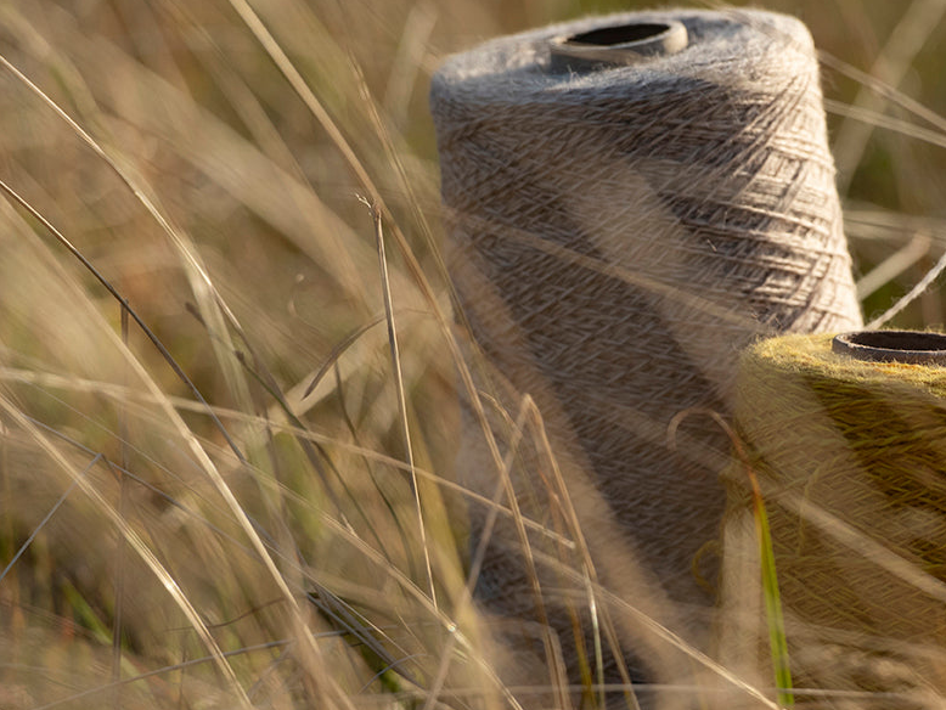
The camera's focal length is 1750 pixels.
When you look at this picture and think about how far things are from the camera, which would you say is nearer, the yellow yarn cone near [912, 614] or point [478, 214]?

the yellow yarn cone near [912, 614]

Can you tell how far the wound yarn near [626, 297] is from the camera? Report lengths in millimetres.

579 millimetres

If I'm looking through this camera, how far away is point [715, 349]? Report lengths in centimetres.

58.3 centimetres

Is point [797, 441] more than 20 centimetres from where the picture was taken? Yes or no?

yes

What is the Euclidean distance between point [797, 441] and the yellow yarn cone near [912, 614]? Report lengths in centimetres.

6.0 centimetres

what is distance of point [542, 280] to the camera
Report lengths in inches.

23.2 inches

